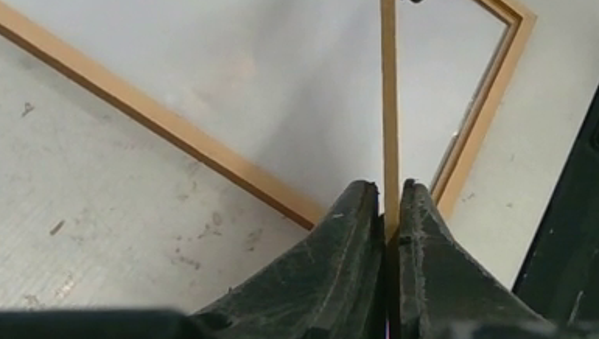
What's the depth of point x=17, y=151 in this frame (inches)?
That's 20.7 inches.

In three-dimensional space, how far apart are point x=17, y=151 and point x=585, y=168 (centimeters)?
52.6 centimeters

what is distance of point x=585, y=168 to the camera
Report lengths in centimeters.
67.9 centimeters, roughly.

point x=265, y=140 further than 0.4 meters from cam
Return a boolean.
true

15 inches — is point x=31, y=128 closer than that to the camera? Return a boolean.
false

